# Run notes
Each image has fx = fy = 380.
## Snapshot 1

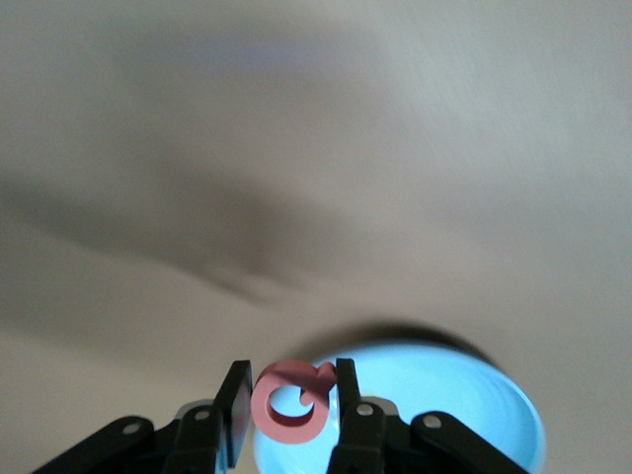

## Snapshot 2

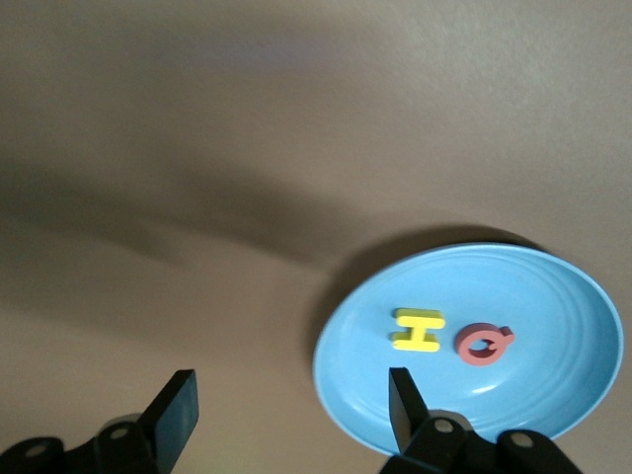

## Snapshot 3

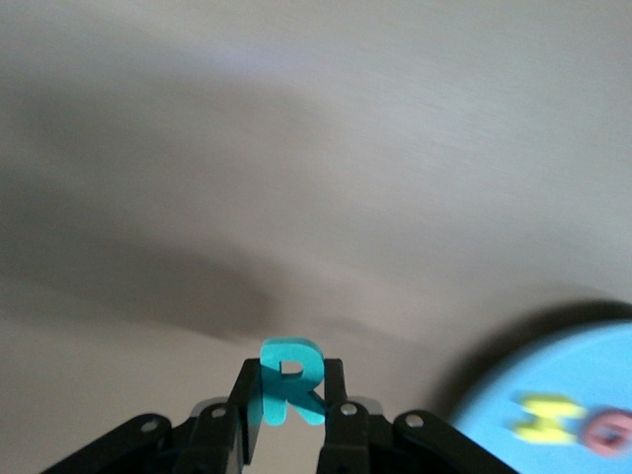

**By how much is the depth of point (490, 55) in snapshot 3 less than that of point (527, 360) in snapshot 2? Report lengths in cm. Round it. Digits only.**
10

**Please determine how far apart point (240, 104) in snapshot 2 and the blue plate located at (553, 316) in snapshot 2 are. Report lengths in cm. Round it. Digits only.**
24

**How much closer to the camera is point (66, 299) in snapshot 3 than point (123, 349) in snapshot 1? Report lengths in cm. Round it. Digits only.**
7

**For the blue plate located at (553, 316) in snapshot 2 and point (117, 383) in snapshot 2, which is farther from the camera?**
point (117, 383) in snapshot 2

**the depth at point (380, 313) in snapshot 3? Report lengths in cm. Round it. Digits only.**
21

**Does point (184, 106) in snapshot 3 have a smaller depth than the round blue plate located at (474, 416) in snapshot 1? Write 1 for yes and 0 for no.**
1

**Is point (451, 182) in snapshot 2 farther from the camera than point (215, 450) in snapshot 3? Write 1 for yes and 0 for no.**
1

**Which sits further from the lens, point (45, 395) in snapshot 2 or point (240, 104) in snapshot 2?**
point (45, 395) in snapshot 2

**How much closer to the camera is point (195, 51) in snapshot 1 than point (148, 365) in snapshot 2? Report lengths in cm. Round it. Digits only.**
11

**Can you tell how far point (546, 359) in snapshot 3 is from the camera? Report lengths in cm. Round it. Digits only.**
19

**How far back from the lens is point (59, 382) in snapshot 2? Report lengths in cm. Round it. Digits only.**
31

